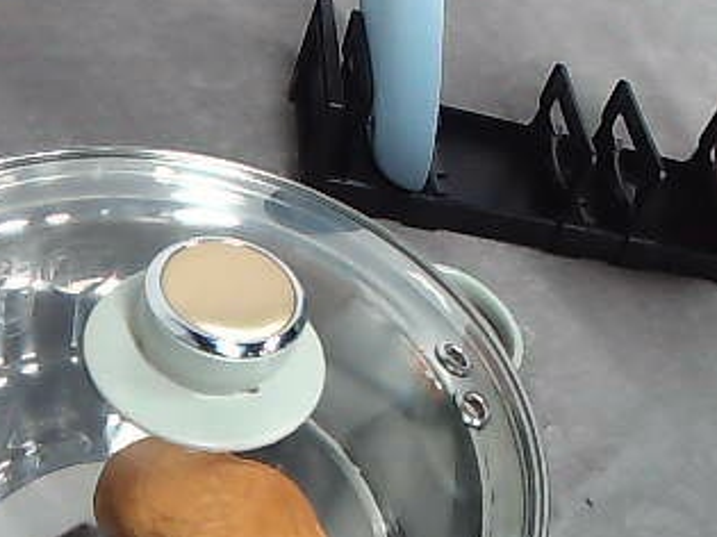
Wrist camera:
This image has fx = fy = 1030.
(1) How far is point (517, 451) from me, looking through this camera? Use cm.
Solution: 36.3 cm
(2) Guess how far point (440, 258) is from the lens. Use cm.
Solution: 65.0 cm
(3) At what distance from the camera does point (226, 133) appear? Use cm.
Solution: 67.3 cm
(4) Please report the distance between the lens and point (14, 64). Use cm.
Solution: 65.8 cm
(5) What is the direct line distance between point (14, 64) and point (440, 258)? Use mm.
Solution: 284 mm
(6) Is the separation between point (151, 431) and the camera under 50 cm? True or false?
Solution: True
